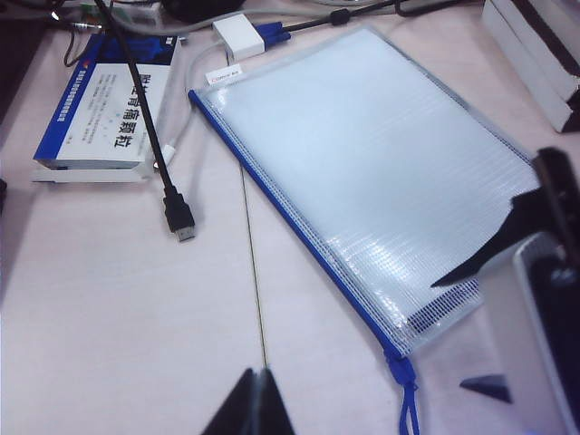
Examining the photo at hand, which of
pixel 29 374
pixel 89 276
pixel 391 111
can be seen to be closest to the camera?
pixel 29 374

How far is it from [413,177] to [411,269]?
0.096 meters

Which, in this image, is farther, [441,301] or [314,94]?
[314,94]

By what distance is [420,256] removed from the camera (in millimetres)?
334

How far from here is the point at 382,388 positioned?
27.8 cm

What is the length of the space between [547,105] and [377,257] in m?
0.261

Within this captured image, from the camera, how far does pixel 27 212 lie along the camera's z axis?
0.346m

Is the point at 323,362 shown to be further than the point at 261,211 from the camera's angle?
No

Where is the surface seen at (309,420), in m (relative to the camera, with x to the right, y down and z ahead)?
(0.008, 0.130, 0.266)

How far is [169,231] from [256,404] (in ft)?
0.897

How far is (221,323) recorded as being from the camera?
0.981 ft

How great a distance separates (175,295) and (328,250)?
0.407 feet

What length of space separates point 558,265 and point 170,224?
0.885 feet

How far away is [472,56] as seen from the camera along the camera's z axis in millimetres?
484

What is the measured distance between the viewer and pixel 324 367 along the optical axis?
0.285 m

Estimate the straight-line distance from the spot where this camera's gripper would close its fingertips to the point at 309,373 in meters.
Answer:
0.200

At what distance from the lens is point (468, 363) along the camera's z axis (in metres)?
0.289

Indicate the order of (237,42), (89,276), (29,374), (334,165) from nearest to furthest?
(29,374) → (89,276) → (334,165) → (237,42)

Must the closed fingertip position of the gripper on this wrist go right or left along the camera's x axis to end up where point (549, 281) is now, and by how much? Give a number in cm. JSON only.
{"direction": "right", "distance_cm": 9.5}

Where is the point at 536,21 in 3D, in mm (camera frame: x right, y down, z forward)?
(256, -212, 443)

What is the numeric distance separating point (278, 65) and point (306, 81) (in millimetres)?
40

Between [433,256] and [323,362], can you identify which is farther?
[433,256]

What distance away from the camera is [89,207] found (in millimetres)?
351

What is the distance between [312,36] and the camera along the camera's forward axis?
0.496m

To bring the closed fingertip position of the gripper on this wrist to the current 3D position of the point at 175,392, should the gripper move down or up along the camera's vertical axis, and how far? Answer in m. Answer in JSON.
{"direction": "down", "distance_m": 0.077}

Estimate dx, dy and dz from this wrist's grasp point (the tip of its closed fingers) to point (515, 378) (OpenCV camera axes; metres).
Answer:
(0.086, 0.019, 0.051)

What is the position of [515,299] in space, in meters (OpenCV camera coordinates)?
(0.074, 0.028, 0.141)
